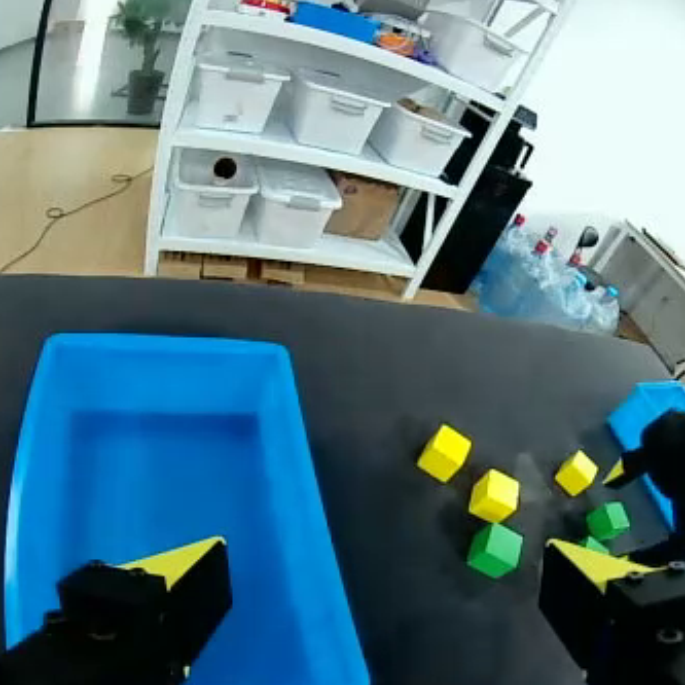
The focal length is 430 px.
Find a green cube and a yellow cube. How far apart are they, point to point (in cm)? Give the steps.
Green cube: pixel (494, 554), depth ≈ 29.9 cm
Yellow cube: pixel (494, 500), depth ≈ 33.6 cm
Difference in the image plane ≈ 3.3 cm
Depth difference = 33.6 - 29.9 = 3.7 cm
Total distance = √(difference in the image plane² + depth difference²) = √(3.3² + 3.7²) = 5.0 cm
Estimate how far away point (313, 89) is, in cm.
111.0
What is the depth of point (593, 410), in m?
0.55
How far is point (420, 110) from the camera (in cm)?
135.6
